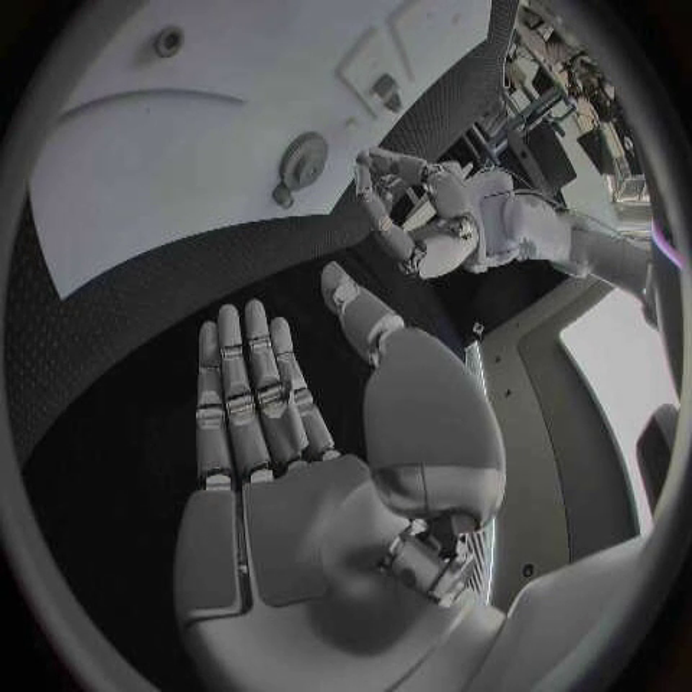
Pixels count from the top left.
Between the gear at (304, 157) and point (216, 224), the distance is 10 cm.
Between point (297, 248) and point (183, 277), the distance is 23 cm.
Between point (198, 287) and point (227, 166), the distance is 14 cm.
